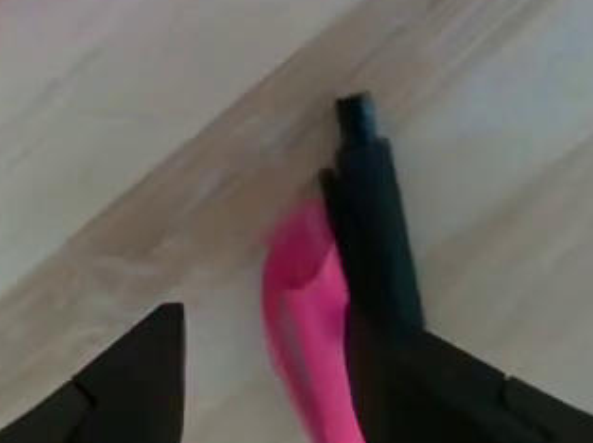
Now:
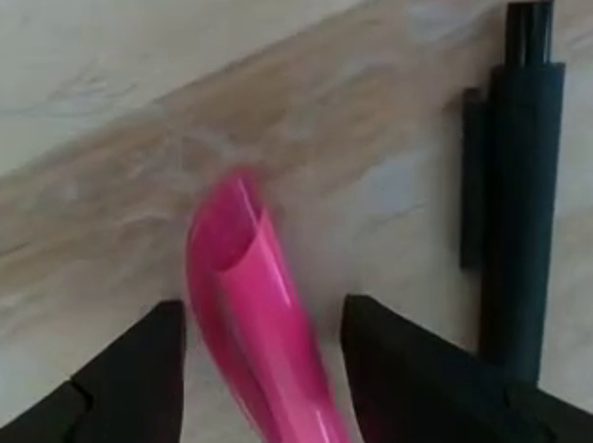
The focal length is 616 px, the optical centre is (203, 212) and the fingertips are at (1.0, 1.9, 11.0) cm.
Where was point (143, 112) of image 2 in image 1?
[54, 257]
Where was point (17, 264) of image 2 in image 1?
out of view
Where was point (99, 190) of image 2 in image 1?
[39, 323]
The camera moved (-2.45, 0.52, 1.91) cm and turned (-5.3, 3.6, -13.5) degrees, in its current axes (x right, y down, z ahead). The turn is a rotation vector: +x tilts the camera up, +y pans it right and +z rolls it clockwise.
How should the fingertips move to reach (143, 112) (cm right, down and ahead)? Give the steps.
In image 1: (54, 257)
Lens distortion: small
Corrected for the turn = (54, 257) rotated by (5.3, -3.6, 13.5) degrees = (13, 159)
Disparity in x = 13 − 143 = -130 px
Pixels from centre = 13 − 203 = -190 px
Depth = (focal length × move right − pixels from centre × move ahead) ÷ disparity = (616 × (-2.45) − (-190) × 1.91) ÷ (-130) = (-1509.2 − (-362.9)) ÷ (-130) = -1146.3 ÷ (-130) = 8.8 cm
Right of the camera = (x − centre x) × depth ÷ focal length = (143 − 203) × 8.8 ÷ 616 = -0.9 cm
Down from the camera = (y − centre y) × depth ÷ focal length = (112 − 212) × 8.8 ÷ 616 = -1.4 cm
Offset = (right, down, depth) − fingertips = (-0.9, -1.4, 8.8) − (1.0, 1.9, 11.0) = (-1.9, -3.3, -2.2) cm
If I closed now, would that point be between the fingertips? no
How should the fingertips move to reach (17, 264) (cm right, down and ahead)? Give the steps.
In image 1: out of view, so can't triangulate
Estimated depth ≈ 9.9 cm
Right of the camera = (x − centre x) × depth ÷ focal length = (17 − 203) × 9.9 ÷ 616 = -3.0 cm
Down from the camera = (y − centre y) × depth ÷ focal length = (264 − 212) × 9.9 ÷ 616 = 0.8 cm
Offset = (right, down, depth) − fingertips = (-3.0, 0.8, 9.9) − (1.0, 1.9, 11.0) = (-4.0, -1.1, -1.1) cm
If I closed now, would that point be between the fingertips? maybe
